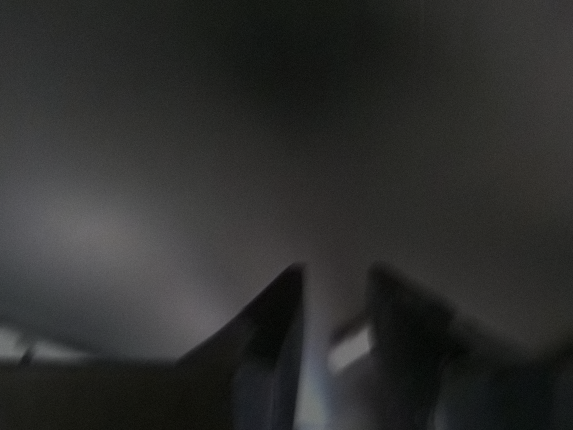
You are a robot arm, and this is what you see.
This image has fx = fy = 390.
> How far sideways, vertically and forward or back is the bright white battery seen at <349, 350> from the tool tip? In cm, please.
2 cm to the right, 8 cm down and 7 cm forward
